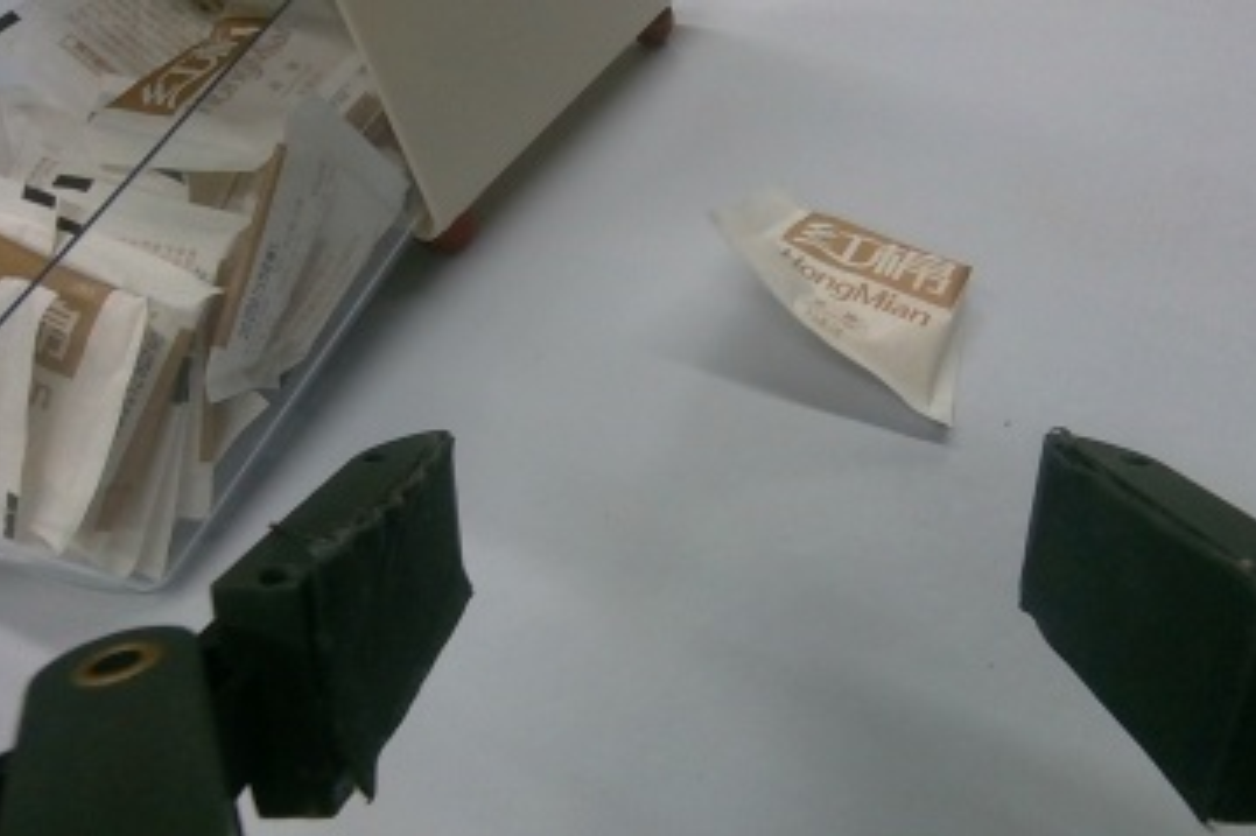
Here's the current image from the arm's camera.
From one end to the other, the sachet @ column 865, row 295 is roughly 0.062 m.
